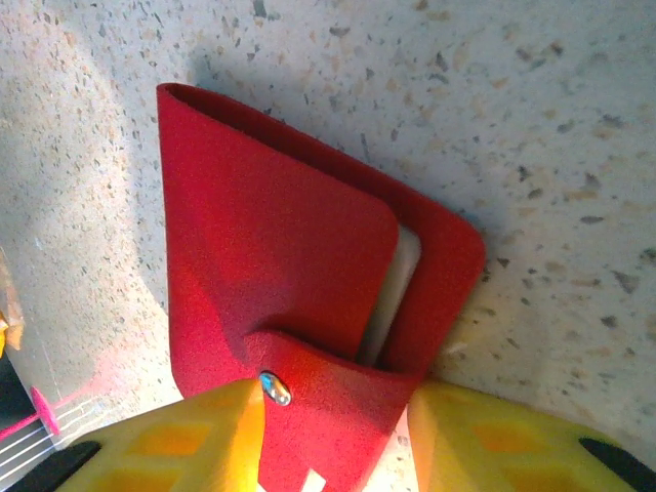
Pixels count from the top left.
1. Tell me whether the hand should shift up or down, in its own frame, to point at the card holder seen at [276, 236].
Up.
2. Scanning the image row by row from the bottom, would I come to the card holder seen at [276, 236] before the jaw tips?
No.
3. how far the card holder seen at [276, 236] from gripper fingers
Approximately 0.040m.
